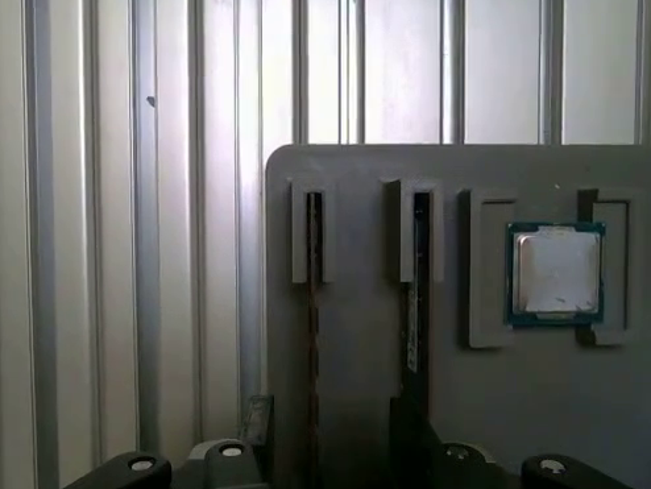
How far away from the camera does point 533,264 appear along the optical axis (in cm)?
18.9

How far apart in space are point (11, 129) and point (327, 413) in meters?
0.161

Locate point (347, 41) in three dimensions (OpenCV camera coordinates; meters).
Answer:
(0.008, -0.078, 0.201)

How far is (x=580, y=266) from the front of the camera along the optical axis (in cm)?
19.1

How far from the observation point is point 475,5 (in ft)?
0.672

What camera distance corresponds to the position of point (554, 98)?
209 mm

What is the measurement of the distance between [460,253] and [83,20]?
0.166 metres

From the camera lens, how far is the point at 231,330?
7.86 inches

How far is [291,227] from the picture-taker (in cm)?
17.4

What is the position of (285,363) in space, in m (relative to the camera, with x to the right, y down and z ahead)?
(-0.015, 0.044, 0.194)

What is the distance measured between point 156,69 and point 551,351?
0.185 metres

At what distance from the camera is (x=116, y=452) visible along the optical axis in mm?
197

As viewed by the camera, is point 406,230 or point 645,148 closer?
point 406,230

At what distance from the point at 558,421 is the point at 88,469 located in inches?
7.23

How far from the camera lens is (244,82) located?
19.8 cm

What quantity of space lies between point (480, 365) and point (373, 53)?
12.6 centimetres

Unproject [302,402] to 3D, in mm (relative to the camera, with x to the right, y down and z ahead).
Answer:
(-9, 59, 194)

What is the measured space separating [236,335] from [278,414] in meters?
0.034

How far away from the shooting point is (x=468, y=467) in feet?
0.349

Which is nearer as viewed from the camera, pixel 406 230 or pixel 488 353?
pixel 406 230
